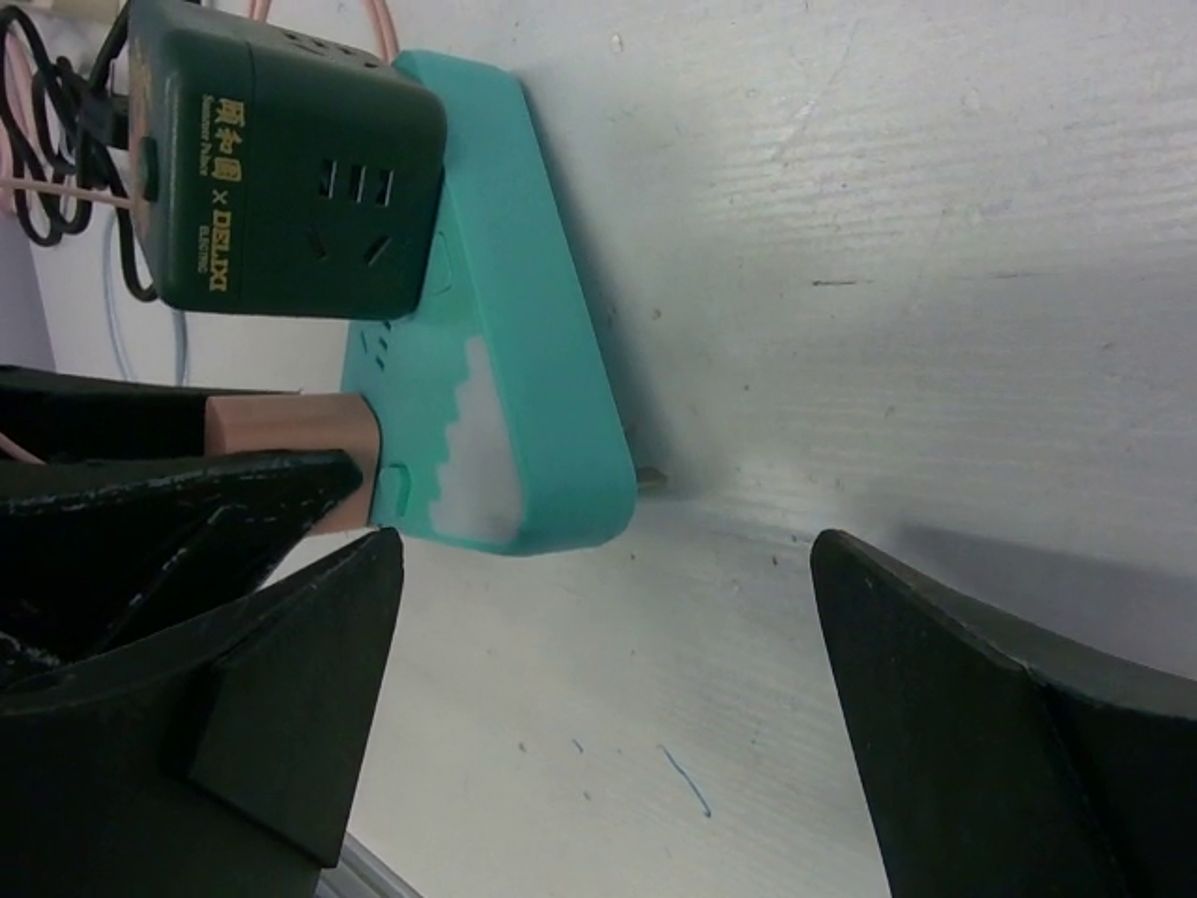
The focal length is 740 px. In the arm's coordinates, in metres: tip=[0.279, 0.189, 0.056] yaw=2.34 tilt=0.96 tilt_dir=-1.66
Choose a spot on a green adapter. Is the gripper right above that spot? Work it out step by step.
Green adapter: at (288, 154)
Spot straight below the gripper: (732, 506)
Error right in the picture ≈ -0.058 m
Error up in the picture ≈ 0.078 m
Picture right, in the arm's axes = (cos(yaw), sin(yaw)) = (cos(2.34), sin(2.34)) = (-0.696, 0.718)
Picture up, in the arm's axes = (-sin(yaw), cos(yaw)) = (-0.718, -0.696)
Move = error right × picture right + error up × picture up = -0.058 × (-0.696, 0.718) + 0.078 × (-0.718, -0.696) = (-0.016, -0.096) m
New position = tip + move = (0.279, 0.189) + (-0.016, -0.096) = (0.263, 0.093) m
Distance to move = √((-0.016)² + (-0.096)²) = 0.097 m
Lined up (within 0.02 m)? 0.097 ≥ 0.02, so no
